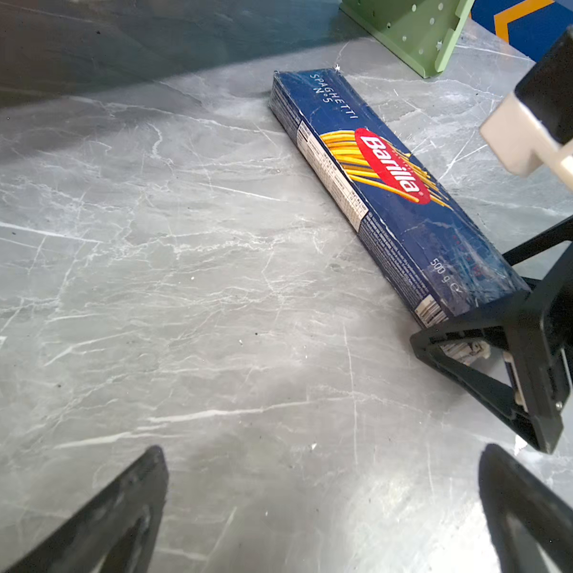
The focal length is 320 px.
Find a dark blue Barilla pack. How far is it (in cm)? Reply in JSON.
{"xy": [439, 261], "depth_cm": 20.5}
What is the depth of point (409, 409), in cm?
19.4
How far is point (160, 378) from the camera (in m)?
0.18
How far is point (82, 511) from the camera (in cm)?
6.8
